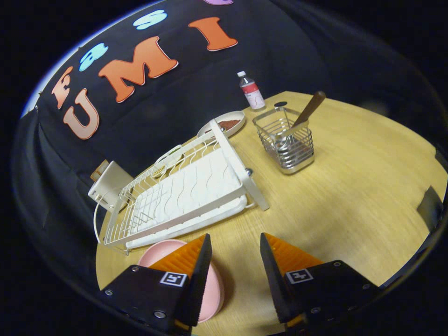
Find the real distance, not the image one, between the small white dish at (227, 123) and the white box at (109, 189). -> Best guess: 0.517 m.
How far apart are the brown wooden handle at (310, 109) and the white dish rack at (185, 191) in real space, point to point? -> ~0.320 m
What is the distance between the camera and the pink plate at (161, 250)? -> Roughly 0.227 m from the viewpoint.
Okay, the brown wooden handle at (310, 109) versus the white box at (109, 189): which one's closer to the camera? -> Closer: the brown wooden handle
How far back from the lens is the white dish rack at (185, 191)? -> It's 0.358 m away.
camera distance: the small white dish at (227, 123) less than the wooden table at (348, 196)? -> nope
